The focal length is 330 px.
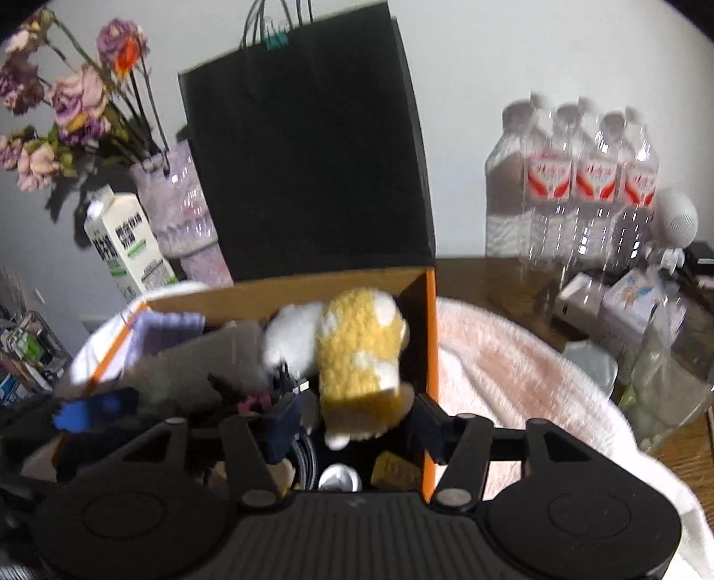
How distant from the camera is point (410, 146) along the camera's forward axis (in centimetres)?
25.4

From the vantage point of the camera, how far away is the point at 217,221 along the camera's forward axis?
0.365 meters

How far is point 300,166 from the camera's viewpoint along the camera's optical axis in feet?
0.993

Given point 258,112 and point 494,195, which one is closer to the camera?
point 258,112

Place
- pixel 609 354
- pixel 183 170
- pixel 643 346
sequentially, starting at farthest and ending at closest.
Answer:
pixel 183 170
pixel 609 354
pixel 643 346

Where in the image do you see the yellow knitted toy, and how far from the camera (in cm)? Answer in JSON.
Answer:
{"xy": [357, 353], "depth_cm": 19.4}

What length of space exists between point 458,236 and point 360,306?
0.892 ft

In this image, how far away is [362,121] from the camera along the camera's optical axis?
0.833 ft

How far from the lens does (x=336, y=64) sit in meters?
0.225

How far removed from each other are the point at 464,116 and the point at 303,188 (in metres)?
0.202

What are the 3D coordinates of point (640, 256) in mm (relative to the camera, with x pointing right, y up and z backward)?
(372, 86, -314)

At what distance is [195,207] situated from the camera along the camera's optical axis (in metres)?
0.365

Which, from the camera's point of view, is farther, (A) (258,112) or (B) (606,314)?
(A) (258,112)

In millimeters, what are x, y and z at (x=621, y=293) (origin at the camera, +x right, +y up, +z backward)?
(240, 25, -233)

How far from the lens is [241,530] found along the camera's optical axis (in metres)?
0.045

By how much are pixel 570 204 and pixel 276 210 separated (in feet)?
1.118

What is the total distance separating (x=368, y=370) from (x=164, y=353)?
0.189 m

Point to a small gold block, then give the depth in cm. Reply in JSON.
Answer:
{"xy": [395, 469], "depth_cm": 17.4}

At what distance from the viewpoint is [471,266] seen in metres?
0.416
